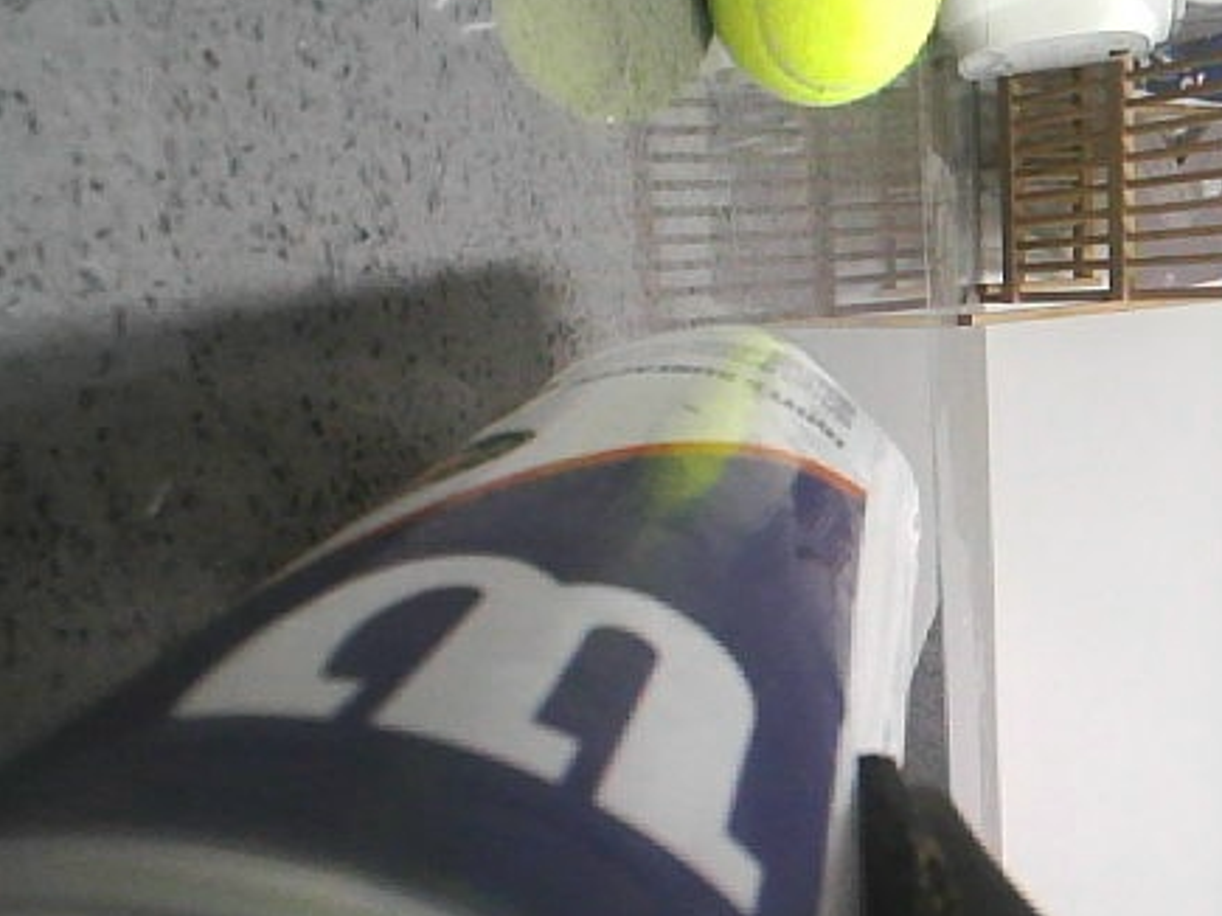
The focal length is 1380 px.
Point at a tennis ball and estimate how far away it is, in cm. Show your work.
Pixel: (821, 26)
Edge pixels: (714, 30), (928, 30)
Size in the image = 928 - 714 = 214 px
Real size ≈ 5.4 cm
Depth = focal length * real size / size in the image = 1380 * 5.4 / 214 = 34.8 cm
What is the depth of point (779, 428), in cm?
16.3
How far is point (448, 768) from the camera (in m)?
0.08
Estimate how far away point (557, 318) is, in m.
0.25
